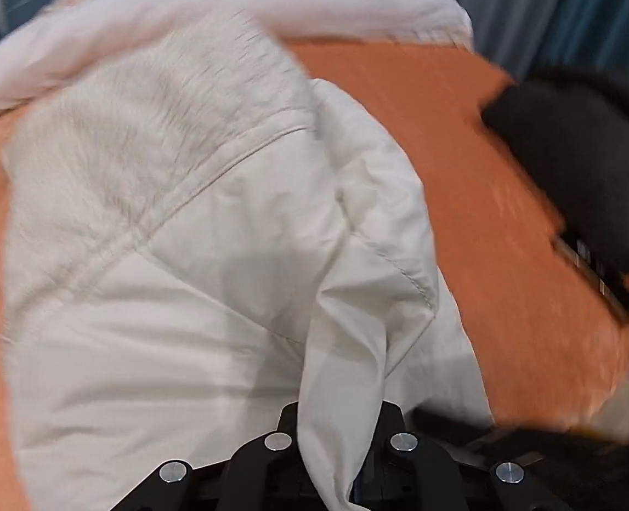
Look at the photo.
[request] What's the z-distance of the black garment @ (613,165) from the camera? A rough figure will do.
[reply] I'd estimate 13 inches.
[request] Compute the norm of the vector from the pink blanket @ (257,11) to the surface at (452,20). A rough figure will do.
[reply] Around 29 inches.
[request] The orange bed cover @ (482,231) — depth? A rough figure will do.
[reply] I'd say 15 inches.
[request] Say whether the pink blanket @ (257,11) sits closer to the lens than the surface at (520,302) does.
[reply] no
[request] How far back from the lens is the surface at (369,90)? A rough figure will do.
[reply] Around 23 inches.
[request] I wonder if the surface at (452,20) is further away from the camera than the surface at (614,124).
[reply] yes
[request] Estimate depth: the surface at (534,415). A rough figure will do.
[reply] Roughly 9 inches.
